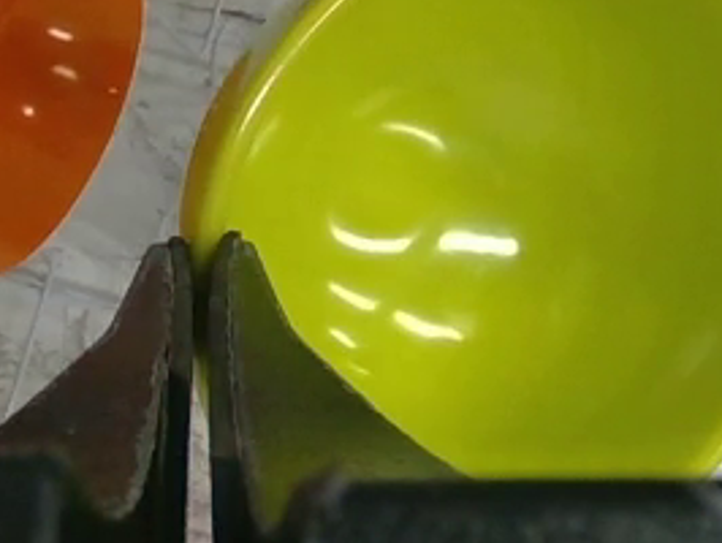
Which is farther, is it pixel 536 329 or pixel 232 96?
pixel 536 329

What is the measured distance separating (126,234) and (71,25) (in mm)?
121

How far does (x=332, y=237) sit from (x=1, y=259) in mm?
152

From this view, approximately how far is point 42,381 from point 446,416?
0.229m

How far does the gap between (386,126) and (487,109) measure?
0.062ft

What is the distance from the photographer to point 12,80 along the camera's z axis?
0.292 meters

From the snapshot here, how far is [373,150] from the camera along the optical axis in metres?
0.195

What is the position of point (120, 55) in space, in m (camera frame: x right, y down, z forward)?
(-0.069, -0.062, 0.297)

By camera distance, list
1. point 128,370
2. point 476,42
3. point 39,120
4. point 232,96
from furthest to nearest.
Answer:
1. point 39,120
2. point 476,42
3. point 232,96
4. point 128,370

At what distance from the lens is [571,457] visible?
0.676 ft

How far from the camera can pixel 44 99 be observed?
29.2 centimetres

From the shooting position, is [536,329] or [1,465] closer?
[1,465]

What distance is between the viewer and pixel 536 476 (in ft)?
0.119

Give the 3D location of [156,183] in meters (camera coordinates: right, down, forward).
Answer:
(-0.080, -0.034, 0.406)

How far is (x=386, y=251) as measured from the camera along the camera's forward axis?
20.3cm

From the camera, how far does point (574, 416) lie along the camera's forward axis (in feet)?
0.683

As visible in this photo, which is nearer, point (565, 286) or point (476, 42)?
point (476, 42)

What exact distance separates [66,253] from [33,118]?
0.113m

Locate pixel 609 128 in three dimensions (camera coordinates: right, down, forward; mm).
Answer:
(45, -26, 199)

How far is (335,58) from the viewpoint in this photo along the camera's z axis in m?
0.177

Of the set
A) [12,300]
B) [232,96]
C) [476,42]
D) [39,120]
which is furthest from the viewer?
[12,300]

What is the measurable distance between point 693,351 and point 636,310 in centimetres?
1.2

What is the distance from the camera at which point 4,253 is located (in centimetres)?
30.7
